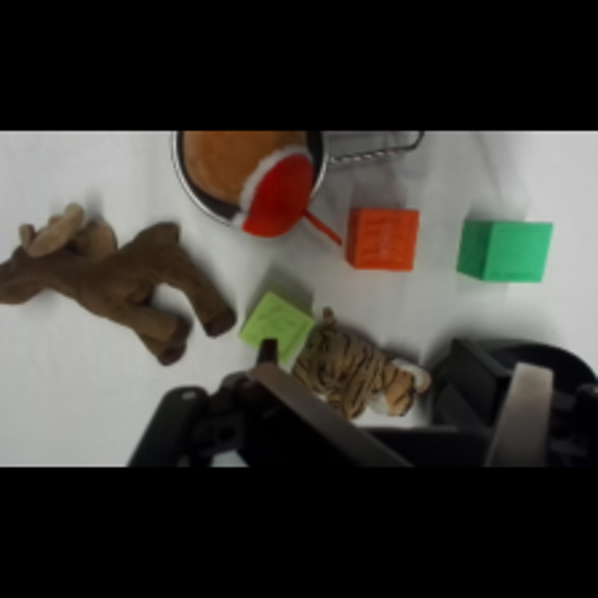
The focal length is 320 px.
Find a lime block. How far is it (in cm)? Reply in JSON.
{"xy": [276, 321], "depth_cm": 31.2}
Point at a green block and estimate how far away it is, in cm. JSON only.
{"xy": [505, 249], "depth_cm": 29.3}
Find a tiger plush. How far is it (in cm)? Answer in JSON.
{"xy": [353, 369], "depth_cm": 31.6}
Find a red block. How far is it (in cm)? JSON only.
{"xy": [383, 238], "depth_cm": 29.0}
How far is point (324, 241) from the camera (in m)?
0.338
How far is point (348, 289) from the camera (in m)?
0.351
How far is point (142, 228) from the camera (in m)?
0.332
